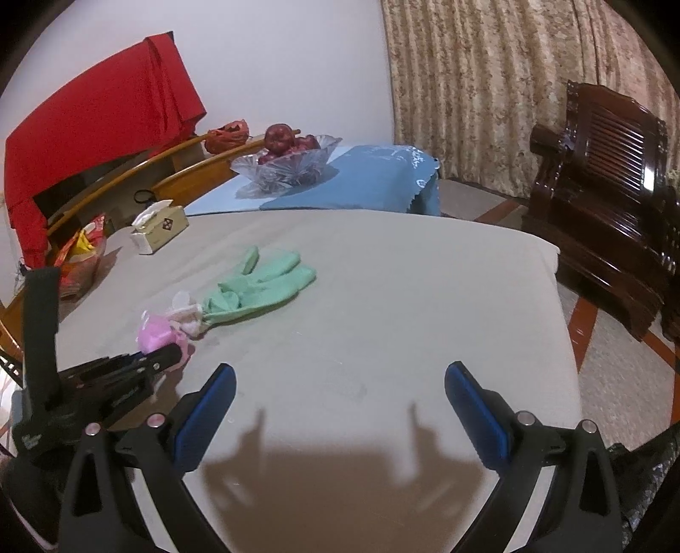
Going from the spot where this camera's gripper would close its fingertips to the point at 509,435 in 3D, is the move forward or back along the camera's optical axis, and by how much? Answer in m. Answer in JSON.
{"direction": "back", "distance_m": 0.072}

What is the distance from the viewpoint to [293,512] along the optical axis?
11.2 centimetres

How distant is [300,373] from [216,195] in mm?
647

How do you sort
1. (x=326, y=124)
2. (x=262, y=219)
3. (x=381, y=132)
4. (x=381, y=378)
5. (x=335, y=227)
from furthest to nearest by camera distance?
1. (x=381, y=132)
2. (x=326, y=124)
3. (x=262, y=219)
4. (x=335, y=227)
5. (x=381, y=378)

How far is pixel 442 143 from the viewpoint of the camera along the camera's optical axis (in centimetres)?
177.8

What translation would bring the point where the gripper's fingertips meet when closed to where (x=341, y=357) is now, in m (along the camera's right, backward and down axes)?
(0.000, -0.068, 0.015)

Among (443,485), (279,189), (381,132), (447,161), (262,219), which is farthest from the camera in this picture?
(381,132)

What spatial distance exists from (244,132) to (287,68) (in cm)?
73.1

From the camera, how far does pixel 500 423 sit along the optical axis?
0.208 ft

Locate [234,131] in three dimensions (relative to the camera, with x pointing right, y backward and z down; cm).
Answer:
(-55.0, -109.9, -82.5)

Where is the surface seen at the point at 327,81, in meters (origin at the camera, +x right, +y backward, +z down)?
(-0.097, -1.485, -1.550)

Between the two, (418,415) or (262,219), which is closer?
(418,415)

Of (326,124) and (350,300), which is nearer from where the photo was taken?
(350,300)

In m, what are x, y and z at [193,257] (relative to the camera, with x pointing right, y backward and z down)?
(-0.235, -0.371, -0.052)

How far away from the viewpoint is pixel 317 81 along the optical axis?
145.2 centimetres

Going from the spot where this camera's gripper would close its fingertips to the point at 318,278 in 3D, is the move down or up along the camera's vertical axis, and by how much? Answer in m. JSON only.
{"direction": "up", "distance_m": 0.048}

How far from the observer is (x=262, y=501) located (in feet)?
0.39

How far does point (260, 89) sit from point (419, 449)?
1878 millimetres

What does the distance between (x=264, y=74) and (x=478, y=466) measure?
1.96 meters

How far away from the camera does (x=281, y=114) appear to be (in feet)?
4.75

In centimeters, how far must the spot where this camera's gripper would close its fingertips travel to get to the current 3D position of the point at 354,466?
7.1

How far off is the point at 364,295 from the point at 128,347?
28.8cm

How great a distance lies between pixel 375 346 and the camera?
201mm

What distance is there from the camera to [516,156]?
1364 millimetres

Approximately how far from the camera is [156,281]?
0.34 m

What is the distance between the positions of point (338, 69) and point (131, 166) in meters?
1.60

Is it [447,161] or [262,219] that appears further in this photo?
[447,161]
